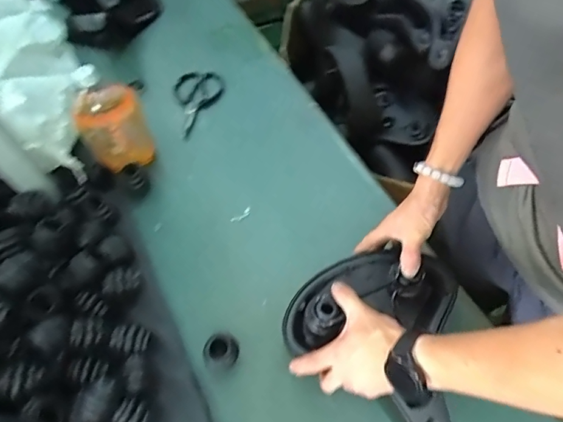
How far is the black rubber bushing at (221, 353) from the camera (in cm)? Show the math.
Edges: (221, 333), (221, 369)
Real size ≈ 5.0 cm
Apparent size = 369 - 333 = 36 px
Focal length ≈ 430 px
Depth = focal length * real size / apparent size = 430 * 5.0 / 36 = 59.7 cm
